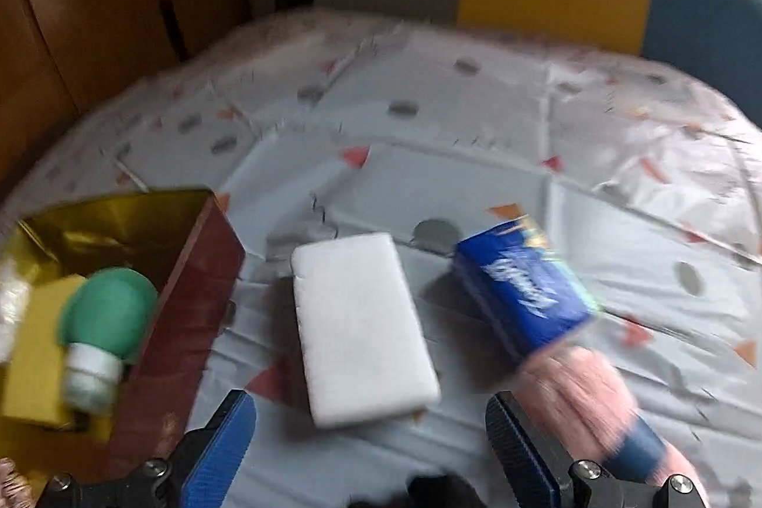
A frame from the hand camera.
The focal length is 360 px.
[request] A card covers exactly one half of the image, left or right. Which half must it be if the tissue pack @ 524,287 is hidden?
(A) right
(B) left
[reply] A
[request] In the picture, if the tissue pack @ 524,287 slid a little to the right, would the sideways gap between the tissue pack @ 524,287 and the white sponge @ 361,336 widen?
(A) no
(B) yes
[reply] B
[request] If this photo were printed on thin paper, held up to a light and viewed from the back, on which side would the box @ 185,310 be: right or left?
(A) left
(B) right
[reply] B
